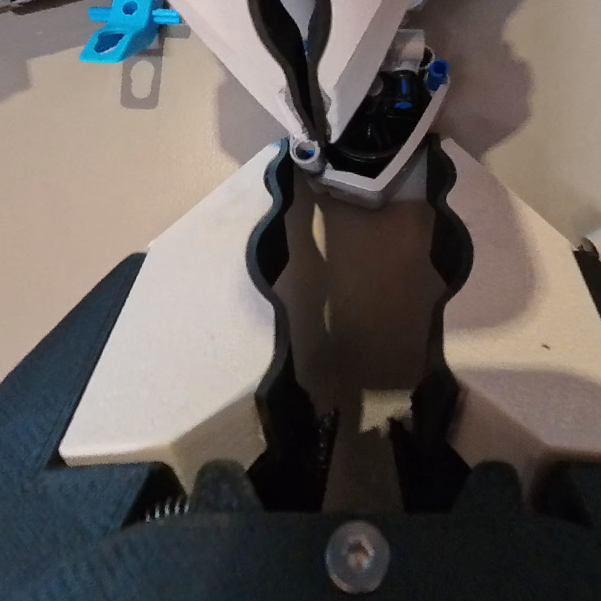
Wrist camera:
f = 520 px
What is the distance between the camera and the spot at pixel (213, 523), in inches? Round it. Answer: 2 inches
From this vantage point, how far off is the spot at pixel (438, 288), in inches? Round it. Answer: 6 inches
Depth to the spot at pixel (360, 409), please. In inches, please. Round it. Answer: 6 inches
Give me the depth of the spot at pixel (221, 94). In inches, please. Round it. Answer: 6 inches
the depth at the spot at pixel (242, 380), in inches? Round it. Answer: 3 inches
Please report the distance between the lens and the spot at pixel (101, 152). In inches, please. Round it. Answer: 6 inches
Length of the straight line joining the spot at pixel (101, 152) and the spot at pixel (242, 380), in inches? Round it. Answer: 4 inches
